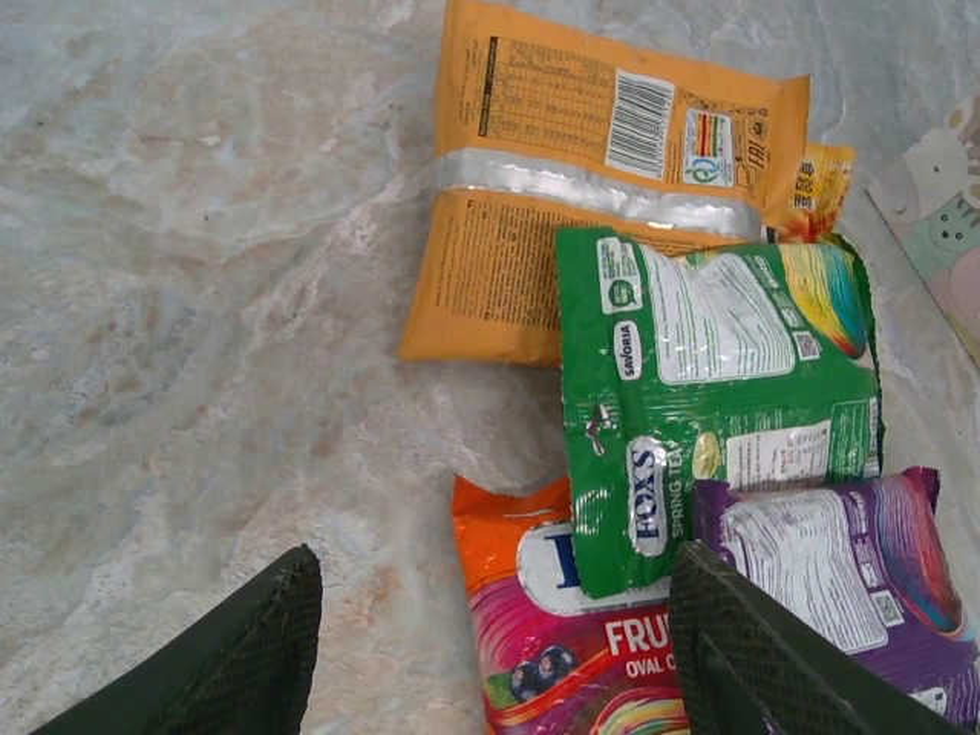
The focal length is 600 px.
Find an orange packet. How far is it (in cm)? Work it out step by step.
Pixel: (567, 126)
Edges: (441, 180), (760, 223)
Size in the image = √((760 − 441)² + (223 − 180)²) = 322 px
Physical size ≈ 14.6 cm
Depth = focal length × physical size ÷ size in the image = 600 × 14.6 ÷ 322 = 27.2 cm
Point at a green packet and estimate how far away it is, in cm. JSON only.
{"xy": [723, 363], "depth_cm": 22.3}
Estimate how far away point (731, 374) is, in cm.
22.4
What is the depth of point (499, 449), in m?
0.256
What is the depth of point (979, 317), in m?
0.328
